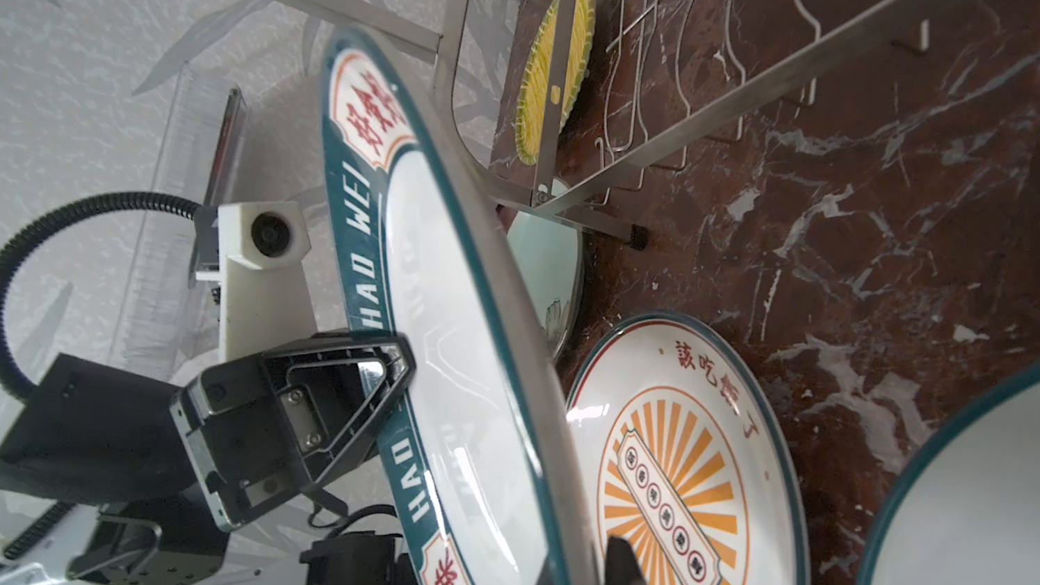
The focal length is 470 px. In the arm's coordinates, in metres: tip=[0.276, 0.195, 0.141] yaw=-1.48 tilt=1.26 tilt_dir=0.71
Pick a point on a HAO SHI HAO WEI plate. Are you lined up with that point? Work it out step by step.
HAO SHI HAO WEI plate: at (491, 510)
Going straight down, the gripper lands at: (886, 542)
Gap right in the image ≈ -0.070 m
Gap up in the image ≈ 0.009 m
Image right, in the arm's axes = (cos(yaw), sin(yaw)) = (cos(-1.48), sin(-1.48)) = (0.091, -0.996)
Image up, in the arm's axes = (-sin(yaw), cos(yaw)) = (0.996, 0.091)
Move = gap right * image right + gap up * image up = -0.070 * (0.091, -0.996) + 0.009 * (0.996, 0.091) = (0.003, 0.071) m
New position = tip + move = (0.276, 0.195) + (0.003, 0.071) = (0.279, 0.266) m
Distance to move = sqrt(0.003^2 + 0.071^2) = 0.071 m
Lined up (within 0.02 m)? 0.071 >= 0.02, so no
